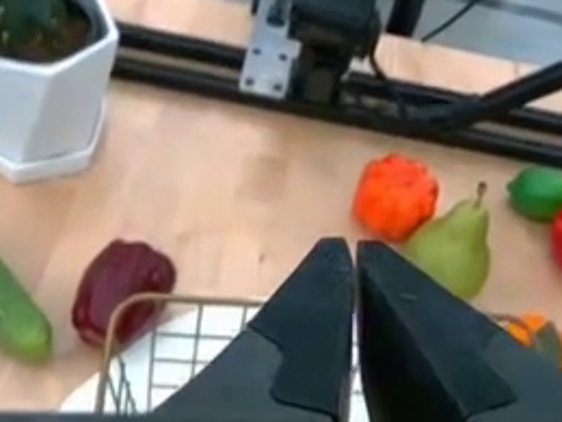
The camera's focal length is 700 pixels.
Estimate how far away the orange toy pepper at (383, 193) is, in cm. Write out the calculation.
Physical size ~ 7.3 cm
Opposite edges: (357, 185), (433, 210)
Size in the image = sqrt((433 - 357)**2 + (210 - 185)**2) = 80 px
Depth = focal length * physical size / size in the image = 700 * 7.3 / 80 = 63.9 cm
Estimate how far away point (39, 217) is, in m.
0.613
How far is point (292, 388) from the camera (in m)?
0.063
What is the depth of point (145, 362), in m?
0.537
